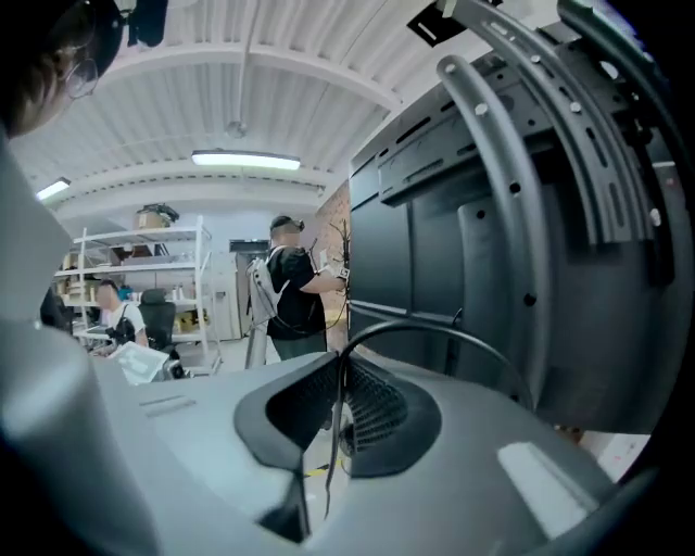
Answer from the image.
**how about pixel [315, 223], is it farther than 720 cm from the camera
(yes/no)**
No.

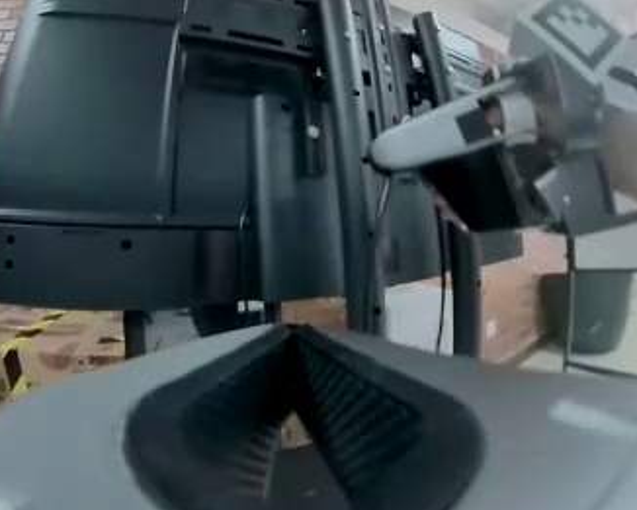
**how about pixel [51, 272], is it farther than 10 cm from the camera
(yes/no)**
Yes.

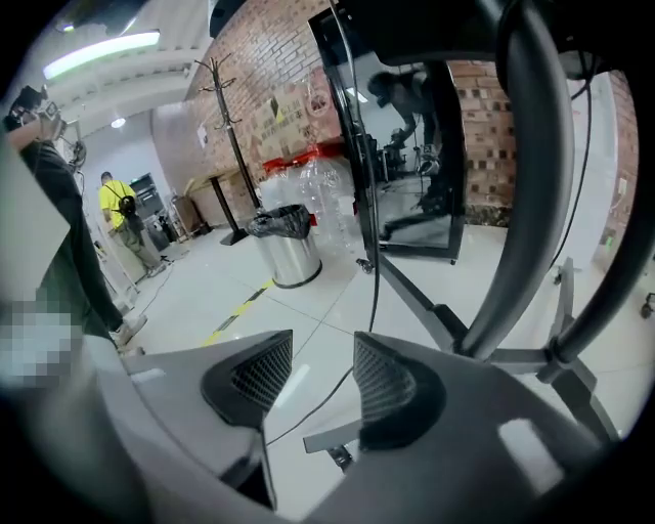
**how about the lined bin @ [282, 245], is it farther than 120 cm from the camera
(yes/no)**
No.

